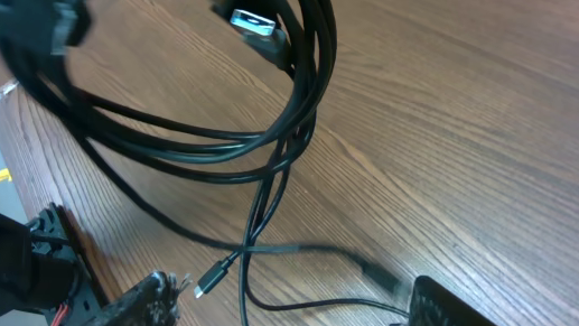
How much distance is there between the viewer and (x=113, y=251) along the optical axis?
1.710 feet

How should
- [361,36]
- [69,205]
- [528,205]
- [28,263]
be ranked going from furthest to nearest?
[69,205] > [361,36] > [28,263] > [528,205]

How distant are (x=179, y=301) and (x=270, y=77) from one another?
34.4cm

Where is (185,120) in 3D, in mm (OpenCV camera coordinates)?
(-168, -69, 590)

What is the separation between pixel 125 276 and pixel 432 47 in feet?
1.718

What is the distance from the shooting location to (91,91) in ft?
2.330

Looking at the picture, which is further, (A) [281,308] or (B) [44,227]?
(B) [44,227]

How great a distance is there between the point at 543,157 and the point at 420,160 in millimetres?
128

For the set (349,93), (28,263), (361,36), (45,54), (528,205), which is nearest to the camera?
(45,54)

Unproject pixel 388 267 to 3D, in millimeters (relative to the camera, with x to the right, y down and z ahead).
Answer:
(107, 112, 390)

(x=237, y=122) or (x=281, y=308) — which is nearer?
(x=281, y=308)

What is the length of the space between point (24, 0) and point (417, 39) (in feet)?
1.625

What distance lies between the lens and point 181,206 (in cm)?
51.6

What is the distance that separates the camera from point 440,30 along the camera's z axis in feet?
1.653

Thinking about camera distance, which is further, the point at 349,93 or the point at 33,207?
the point at 33,207

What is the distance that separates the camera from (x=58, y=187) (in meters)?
0.620

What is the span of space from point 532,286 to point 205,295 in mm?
353

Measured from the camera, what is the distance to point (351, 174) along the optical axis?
452 mm

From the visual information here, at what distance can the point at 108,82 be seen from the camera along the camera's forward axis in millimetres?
706

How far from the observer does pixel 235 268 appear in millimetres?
449

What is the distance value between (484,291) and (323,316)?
0.164 meters

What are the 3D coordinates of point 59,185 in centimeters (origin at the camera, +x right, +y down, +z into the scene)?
(-38.8, 3.8, 62.0)

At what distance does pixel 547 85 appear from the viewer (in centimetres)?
41.9
